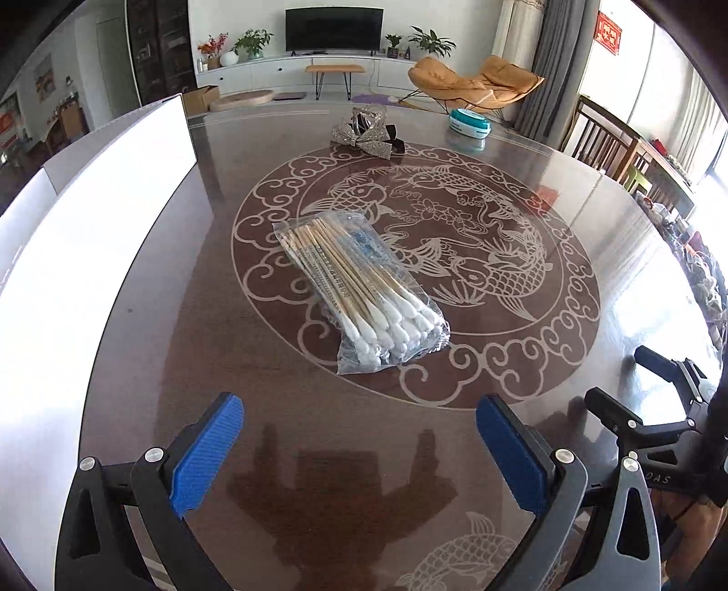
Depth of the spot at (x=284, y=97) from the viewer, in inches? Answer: 73.4 in
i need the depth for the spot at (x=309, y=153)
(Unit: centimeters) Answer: 28.5 cm
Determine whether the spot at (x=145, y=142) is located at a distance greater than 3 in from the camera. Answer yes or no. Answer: yes
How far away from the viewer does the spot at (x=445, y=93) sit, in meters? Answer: 1.247 m
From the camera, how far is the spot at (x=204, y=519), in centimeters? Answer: 10.3 cm
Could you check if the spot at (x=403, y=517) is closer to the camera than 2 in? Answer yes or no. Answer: no
